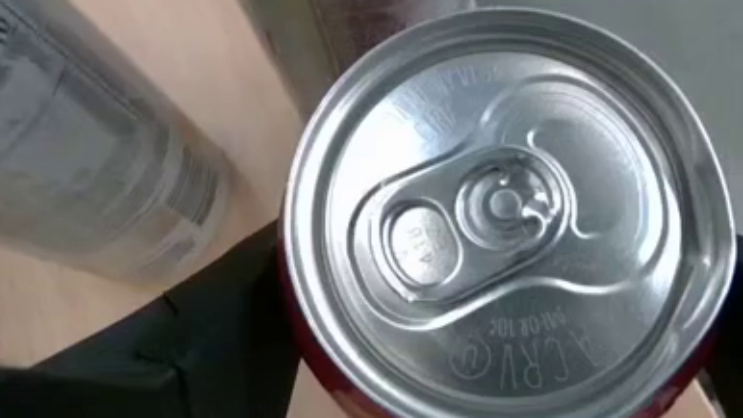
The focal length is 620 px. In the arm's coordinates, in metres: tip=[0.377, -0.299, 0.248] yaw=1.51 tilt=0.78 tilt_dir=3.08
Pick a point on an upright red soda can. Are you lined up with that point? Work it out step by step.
Upright red soda can: at (505, 241)
Spot straight below the gripper: (509, 240)
Gap right in the image ≈ -0.003 m
Gap up in the image ≈ -0.007 m
Image right, in the arm's axes = (cos(yaw), sin(yaw)) = (cos(1.51), sin(1.51)) = (0.061, 0.998)
Image up, in the arm's axes = (-sin(yaw), cos(yaw)) = (-0.998, 0.061)
Move = gap right × image right + gap up × image up = -0.003 × (0.061, 0.998) + (-0.007) × (-0.998, 0.061) = (0.007, -0.003) m
New position = tip + move = (0.377, -0.299) + (0.007, -0.003) = (0.384, -0.302) m
Length of the move = √(0.007² + (-0.003)²) = 0.008 m
Lined up (within 0.02 m)? 0.008 < 0.02, so yes
